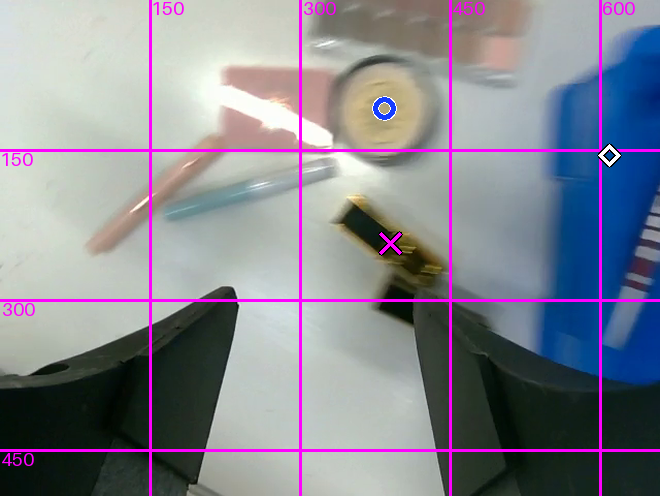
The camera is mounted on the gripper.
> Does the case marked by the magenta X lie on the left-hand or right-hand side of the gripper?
Right
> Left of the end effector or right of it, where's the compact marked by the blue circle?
Right
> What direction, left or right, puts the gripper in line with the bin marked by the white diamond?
Right
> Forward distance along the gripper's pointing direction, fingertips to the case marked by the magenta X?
81 mm
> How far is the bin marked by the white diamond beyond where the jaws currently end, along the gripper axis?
66 mm
